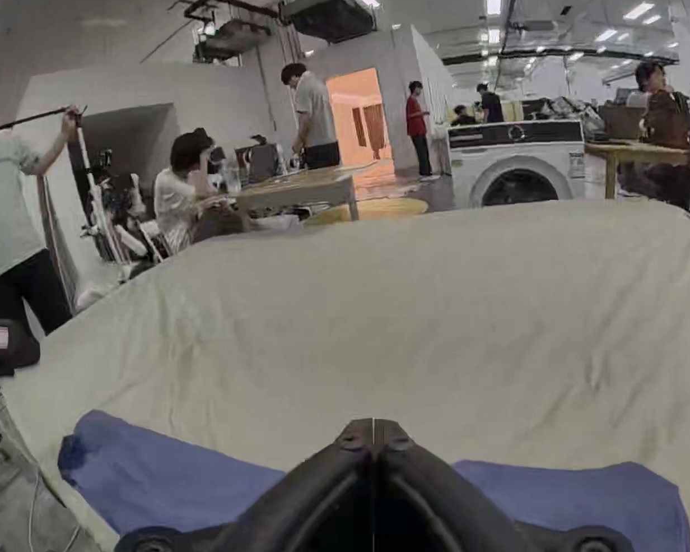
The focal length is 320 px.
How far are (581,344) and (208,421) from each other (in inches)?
18.36

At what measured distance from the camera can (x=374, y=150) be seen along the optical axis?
20.471 feet

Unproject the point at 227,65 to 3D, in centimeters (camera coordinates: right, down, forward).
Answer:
(-231.5, -401.1, 501.9)

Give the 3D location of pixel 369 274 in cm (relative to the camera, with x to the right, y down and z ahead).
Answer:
(5.0, -0.4, 65.3)

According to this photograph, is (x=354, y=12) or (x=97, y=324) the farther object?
(x=354, y=12)

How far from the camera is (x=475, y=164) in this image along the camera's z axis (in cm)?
120.4

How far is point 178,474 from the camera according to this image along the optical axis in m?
0.262

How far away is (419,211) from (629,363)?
1.587m

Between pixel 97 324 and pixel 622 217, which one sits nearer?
pixel 622 217

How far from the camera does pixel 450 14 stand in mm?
5645

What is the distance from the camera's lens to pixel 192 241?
71.82 inches

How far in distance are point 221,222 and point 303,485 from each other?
199.3 centimetres

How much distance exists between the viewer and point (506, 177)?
1.194 metres

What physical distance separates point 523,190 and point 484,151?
9.60 inches

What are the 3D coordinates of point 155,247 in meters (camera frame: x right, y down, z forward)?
(-1.337, -0.201, 2.008)

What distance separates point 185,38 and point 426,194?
5389mm

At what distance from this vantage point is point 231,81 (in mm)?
5118

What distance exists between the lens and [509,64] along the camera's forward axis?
584.4 centimetres

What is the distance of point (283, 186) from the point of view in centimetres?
129.8

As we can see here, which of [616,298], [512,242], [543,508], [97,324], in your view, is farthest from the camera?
[97,324]

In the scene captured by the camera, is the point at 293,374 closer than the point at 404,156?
Yes

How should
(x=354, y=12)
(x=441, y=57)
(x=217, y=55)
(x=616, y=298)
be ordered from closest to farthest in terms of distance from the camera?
(x=616, y=298) → (x=354, y=12) → (x=217, y=55) → (x=441, y=57)

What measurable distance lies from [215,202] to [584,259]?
153.9 cm
